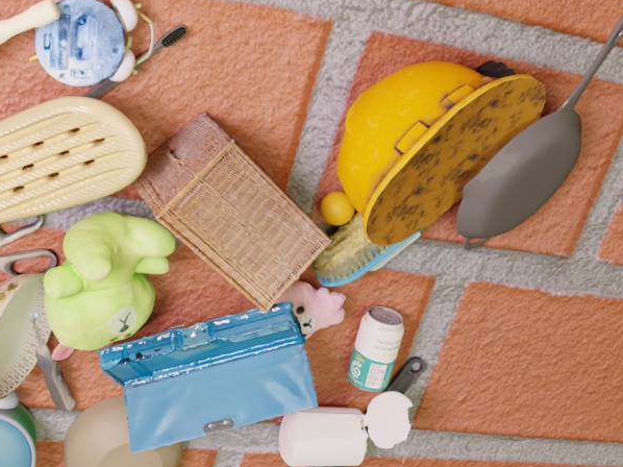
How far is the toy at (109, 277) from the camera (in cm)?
103.5
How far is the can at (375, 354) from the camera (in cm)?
121.5
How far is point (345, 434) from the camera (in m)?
1.17
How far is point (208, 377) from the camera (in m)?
1.04
